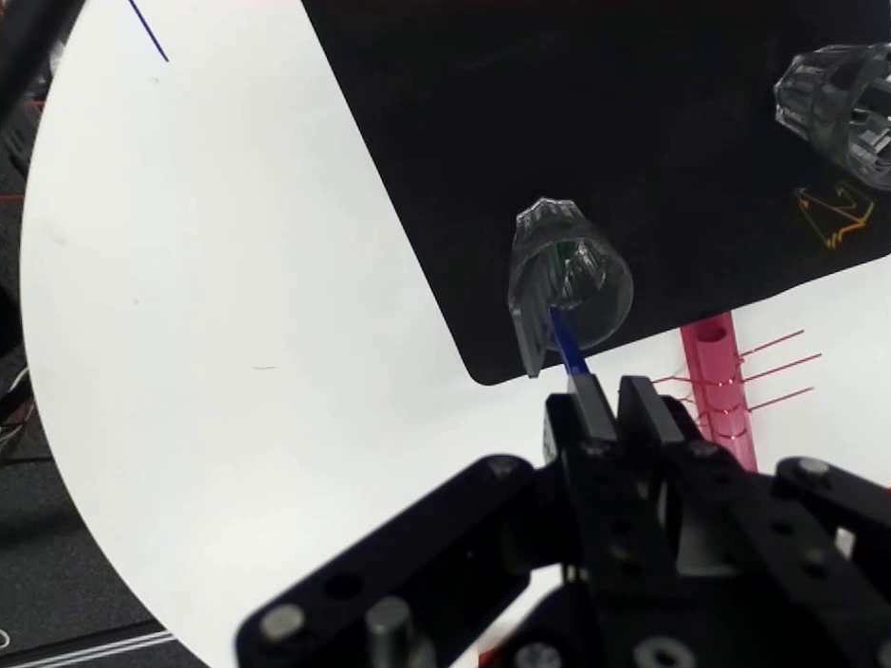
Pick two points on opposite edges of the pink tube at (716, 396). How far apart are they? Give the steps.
True size ≈ 4.3 cm
Opposite edges: (695, 401), (744, 391)
Apparent size = √((744 - 695)² + (401 - 391)²) = 50 px
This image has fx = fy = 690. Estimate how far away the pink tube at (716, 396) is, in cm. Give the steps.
Depth = focal length · true size / apparent size = 690 · 4.3 / 50 = 59.3 cm
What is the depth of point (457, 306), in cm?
56.7
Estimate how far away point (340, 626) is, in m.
0.084
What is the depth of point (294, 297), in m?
0.561
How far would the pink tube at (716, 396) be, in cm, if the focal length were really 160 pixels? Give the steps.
Depth = focal length · true size / apparent size = 160 · 4.3 / 50 = 13.8 cm
